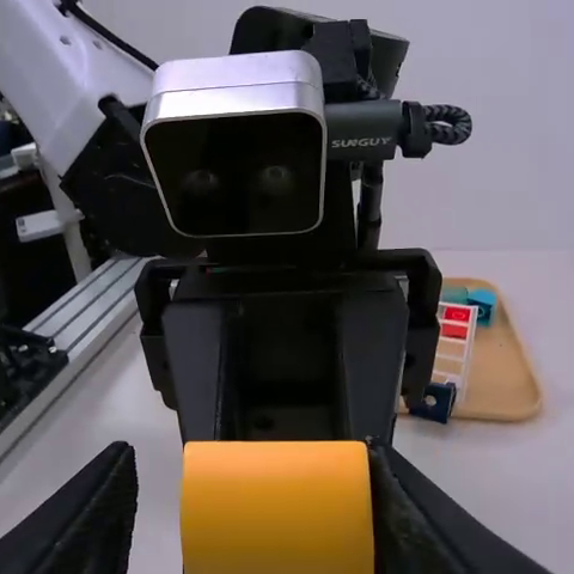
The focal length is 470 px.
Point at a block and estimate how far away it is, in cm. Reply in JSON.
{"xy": [278, 508], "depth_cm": 7.5}
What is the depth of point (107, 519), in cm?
8.0
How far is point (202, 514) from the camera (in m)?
0.076
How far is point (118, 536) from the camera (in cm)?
8.7
